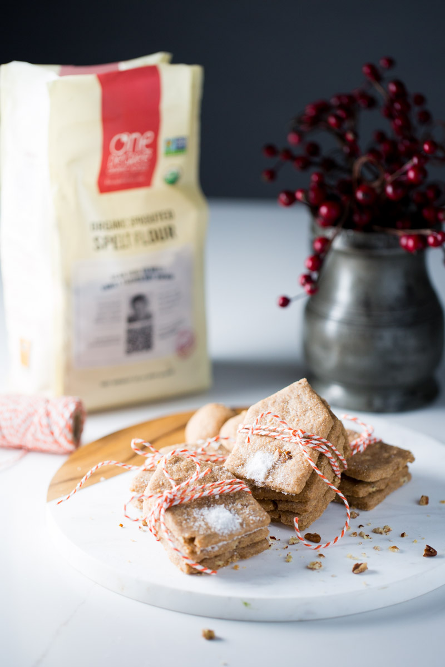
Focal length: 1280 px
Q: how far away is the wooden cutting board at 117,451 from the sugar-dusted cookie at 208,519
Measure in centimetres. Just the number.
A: 15.2
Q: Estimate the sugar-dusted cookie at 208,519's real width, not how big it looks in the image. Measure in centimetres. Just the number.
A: 5.8
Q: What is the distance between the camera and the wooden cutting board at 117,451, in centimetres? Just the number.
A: 83.7
